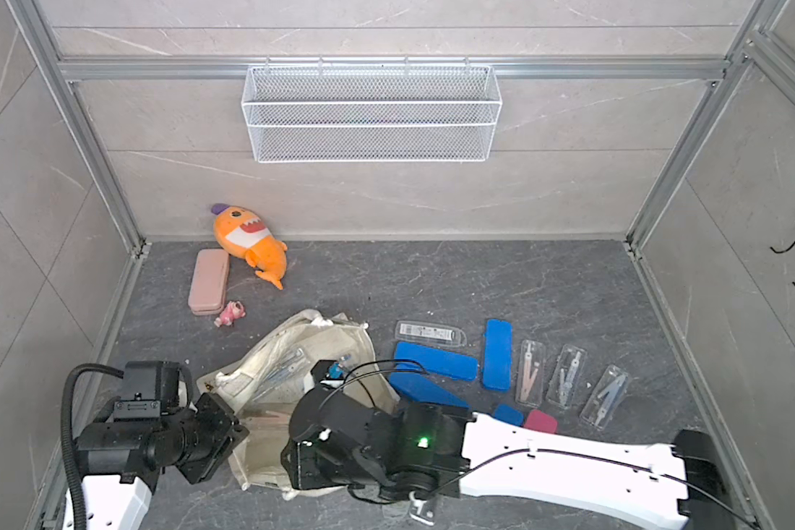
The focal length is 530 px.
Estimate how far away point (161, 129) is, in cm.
104.1
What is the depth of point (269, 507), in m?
0.850
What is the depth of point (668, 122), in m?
1.038
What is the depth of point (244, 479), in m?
0.705
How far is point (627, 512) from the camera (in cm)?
43.9
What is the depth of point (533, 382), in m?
0.984
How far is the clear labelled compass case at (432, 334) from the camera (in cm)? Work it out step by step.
Actual size ≈ 13.9 cm
Edge pixels: (397, 334), (467, 334)
Apparent size = 467 - 397 = 70 px
Depth = focal length · actual size / apparent size = 530 · 13.9 / 70 = 105.2 cm
